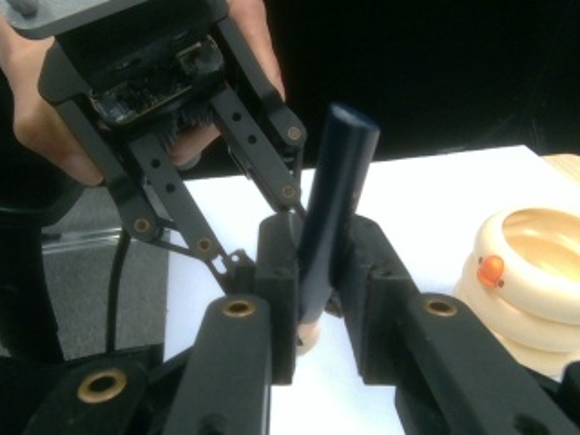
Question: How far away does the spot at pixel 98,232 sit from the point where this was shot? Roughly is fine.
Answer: 138 centimetres.

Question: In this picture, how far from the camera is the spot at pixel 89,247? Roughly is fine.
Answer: 133 centimetres.

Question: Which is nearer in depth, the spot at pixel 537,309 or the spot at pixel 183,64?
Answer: The spot at pixel 183,64.

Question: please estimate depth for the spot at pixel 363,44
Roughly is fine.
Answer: 107 centimetres.

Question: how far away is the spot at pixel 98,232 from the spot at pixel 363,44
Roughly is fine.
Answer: 107 centimetres.

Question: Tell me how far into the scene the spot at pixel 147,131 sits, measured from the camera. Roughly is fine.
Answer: 14 centimetres.

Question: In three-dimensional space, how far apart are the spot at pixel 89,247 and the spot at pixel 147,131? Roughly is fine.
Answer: 136 centimetres.

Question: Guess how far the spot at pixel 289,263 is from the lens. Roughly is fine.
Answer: 8 centimetres.

